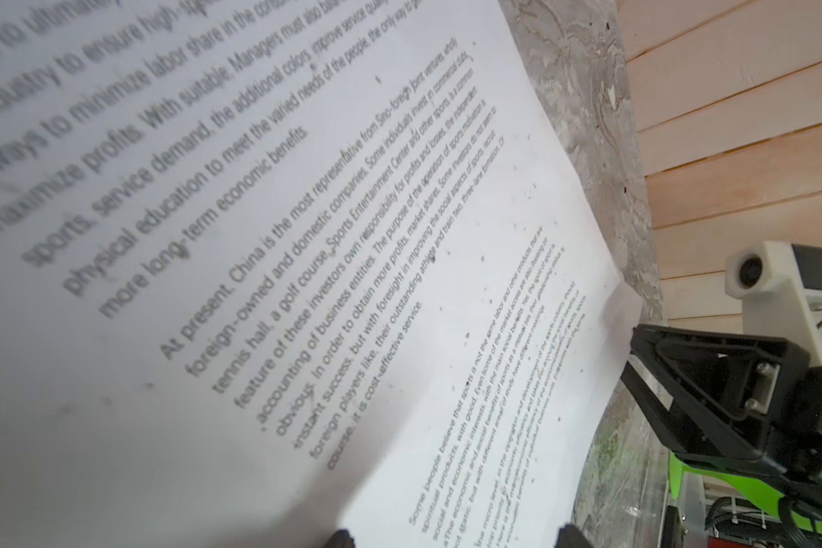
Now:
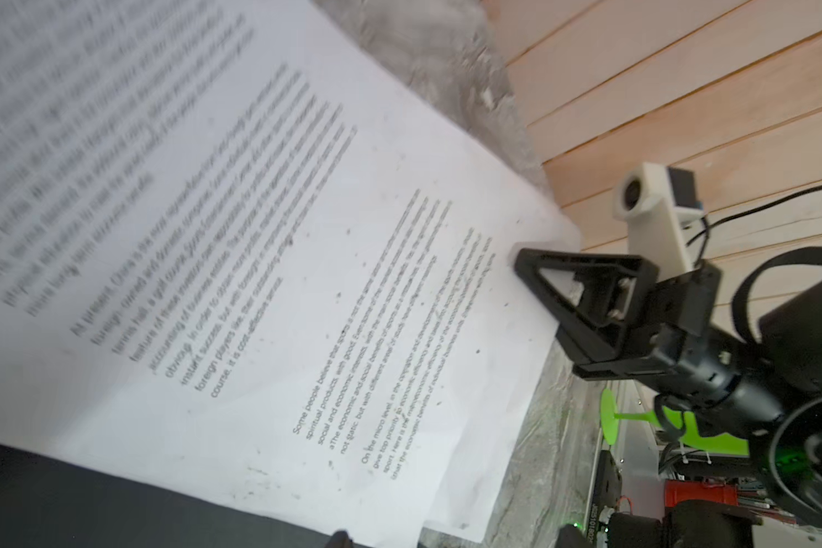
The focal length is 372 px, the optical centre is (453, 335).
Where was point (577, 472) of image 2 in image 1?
[649, 532]
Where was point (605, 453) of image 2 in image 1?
[672, 510]
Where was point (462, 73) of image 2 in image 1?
[595, 63]
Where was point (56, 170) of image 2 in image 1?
[200, 81]
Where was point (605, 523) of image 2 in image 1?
out of view
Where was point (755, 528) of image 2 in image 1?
out of view
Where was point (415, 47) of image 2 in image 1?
[564, 21]
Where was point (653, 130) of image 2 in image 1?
[775, 157]
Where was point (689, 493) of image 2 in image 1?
out of view
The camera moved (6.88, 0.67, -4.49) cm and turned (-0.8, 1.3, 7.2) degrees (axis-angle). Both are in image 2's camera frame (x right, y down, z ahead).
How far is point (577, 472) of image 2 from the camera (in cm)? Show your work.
In image 1: (649, 532)
Lens distortion: small, but non-square pixels can throw off triangulation
Depth by eye ≈ 42.2 cm
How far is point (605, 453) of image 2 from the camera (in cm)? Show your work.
In image 1: (672, 510)
Lens distortion: small, but non-square pixels can throw off triangulation
Depth by eye ≈ 48.5 cm
